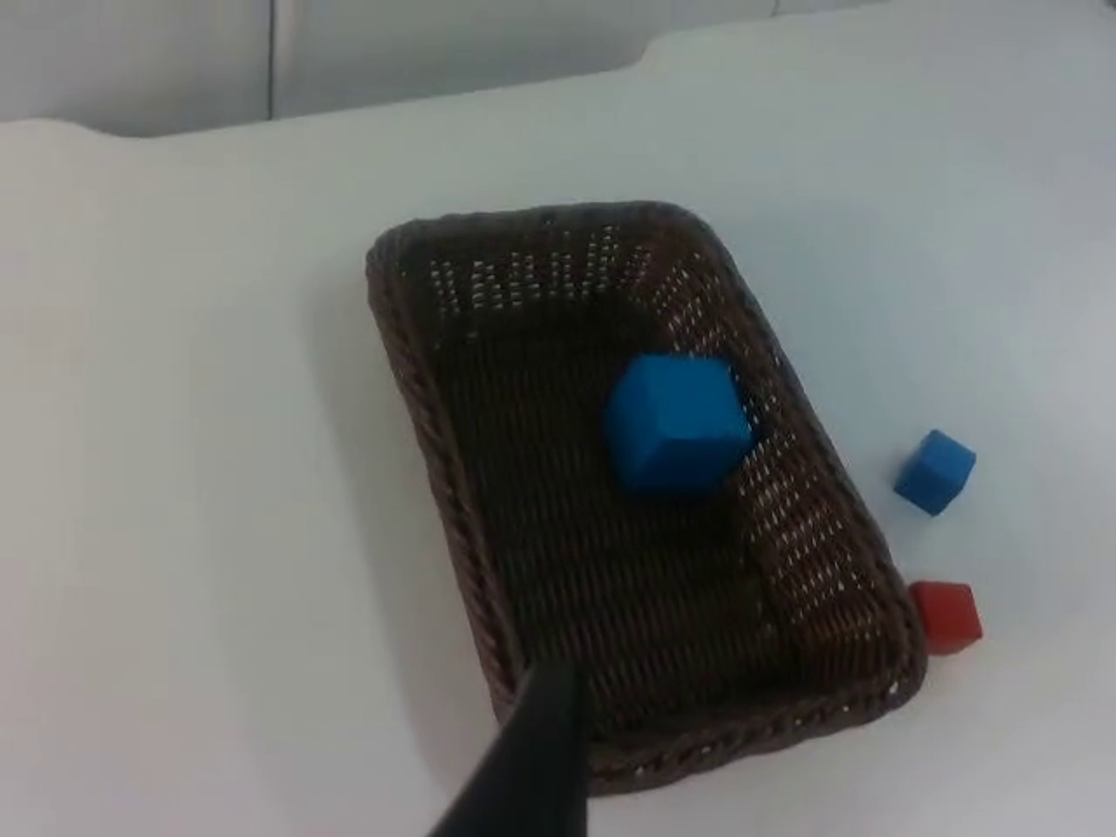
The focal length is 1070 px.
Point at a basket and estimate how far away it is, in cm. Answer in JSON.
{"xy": [738, 623], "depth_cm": 51.0}
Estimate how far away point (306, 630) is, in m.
0.470
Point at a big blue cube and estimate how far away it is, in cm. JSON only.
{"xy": [675, 422], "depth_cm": 49.8}
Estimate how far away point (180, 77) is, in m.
0.622
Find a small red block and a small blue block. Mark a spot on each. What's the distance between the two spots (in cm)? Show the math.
Small red block: at (947, 609), depth ≈ 52.7 cm
Small blue block: at (935, 475), depth ≈ 57.5 cm
Difference across the image ≈ 6.5 cm
Depth difference = 57.5 - 52.7 = 4.8 cm
Total distance = √(difference across the image² + depth difference²) = √(6.5² + 4.8²) = 8.1 cm
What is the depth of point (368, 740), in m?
0.450
